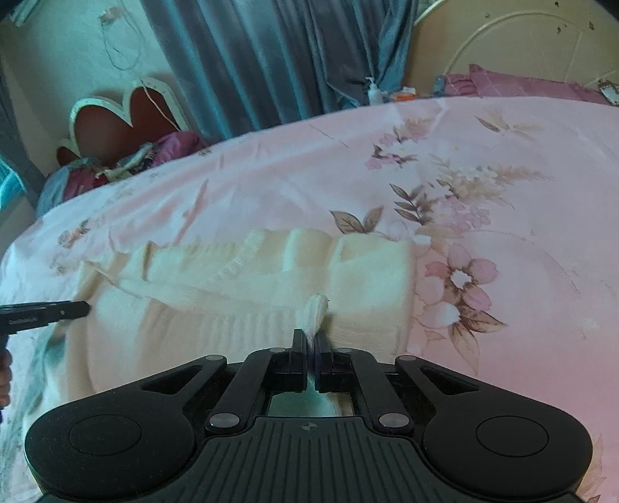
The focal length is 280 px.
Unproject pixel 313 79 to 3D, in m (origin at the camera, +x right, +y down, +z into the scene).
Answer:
(0.035, -0.894, 1.165)

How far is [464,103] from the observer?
313mm

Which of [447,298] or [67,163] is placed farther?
[67,163]

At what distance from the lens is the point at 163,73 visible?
3.968ft

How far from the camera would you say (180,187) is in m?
0.374

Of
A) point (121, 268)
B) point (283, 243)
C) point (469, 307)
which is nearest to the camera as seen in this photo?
point (469, 307)

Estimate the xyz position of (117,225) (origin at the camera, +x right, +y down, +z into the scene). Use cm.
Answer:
(-29.0, -6.5, 37.4)

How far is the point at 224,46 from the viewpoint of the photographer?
3.441 feet

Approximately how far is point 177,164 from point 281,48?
104.8cm

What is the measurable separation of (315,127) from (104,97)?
6.130 ft

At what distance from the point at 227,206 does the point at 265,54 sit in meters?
1.231

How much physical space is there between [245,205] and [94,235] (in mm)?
299

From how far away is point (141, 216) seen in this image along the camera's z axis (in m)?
0.364

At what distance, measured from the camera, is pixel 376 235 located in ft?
0.733

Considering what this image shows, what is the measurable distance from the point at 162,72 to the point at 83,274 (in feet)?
4.964

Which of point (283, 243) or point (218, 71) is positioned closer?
point (283, 243)

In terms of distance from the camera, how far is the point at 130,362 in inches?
7.27

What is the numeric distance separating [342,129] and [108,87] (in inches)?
73.51

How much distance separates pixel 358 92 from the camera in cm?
116.9

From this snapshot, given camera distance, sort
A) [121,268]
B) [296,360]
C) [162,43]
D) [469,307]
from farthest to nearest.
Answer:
1. [162,43]
2. [121,268]
3. [469,307]
4. [296,360]

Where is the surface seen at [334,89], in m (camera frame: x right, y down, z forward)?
(0.130, -0.836, 1.169)

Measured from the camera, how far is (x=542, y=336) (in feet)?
0.432
